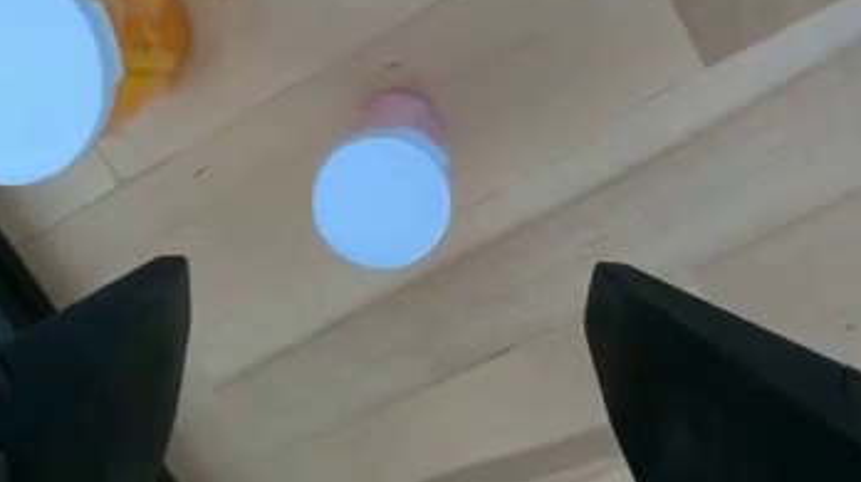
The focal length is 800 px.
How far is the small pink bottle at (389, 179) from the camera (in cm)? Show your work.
Real span ≈ 2.5 cm
Edges: (315, 179), (451, 179)
Apparent span = 451 - 315 = 136 px
Distance = focal length · real span / apparent span = 800 · 2.5 / 136 = 14.7 cm
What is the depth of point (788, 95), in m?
0.19
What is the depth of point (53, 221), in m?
0.23
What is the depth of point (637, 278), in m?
0.10
